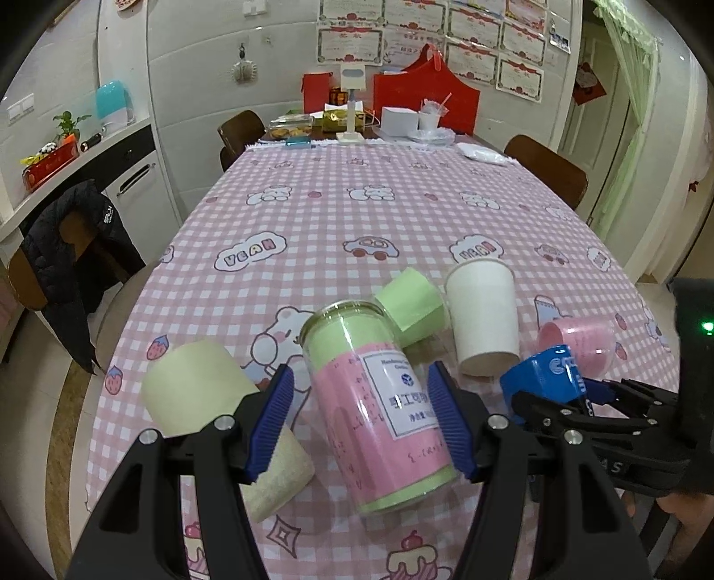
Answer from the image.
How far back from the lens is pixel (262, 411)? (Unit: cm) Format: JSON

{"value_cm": 8.1}

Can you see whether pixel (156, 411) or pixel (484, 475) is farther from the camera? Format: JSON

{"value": "pixel (156, 411)"}

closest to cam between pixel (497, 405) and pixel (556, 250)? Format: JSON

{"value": "pixel (497, 405)"}

